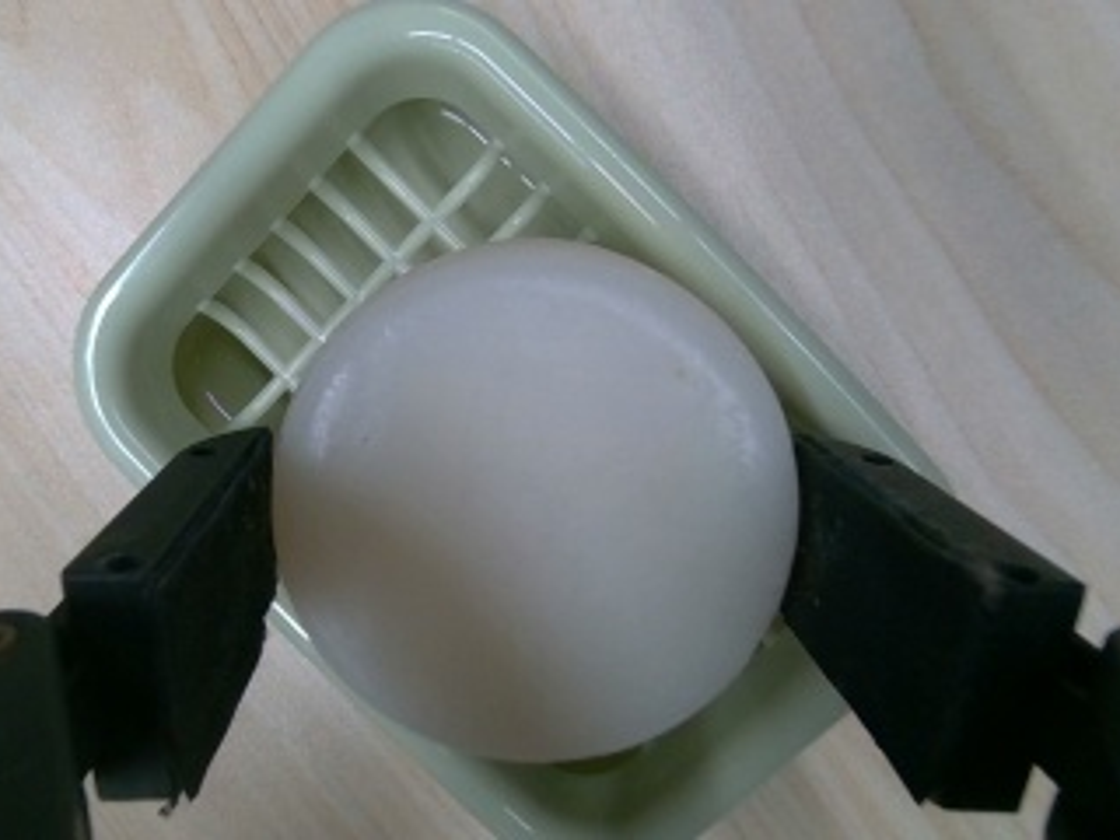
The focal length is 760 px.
### is the round white soap bar at 537,470 farther from the camera than the pale green slatted soap dish at 418,148 or closer? one word please
closer

### In the robot's view, is the round white soap bar at 537,470 narrower than 0.1 meters?
yes

### In this photo, which way must the pale green slatted soap dish at 418,148 travel vertically to reach the round white soap bar at 537,470: up or down?
down

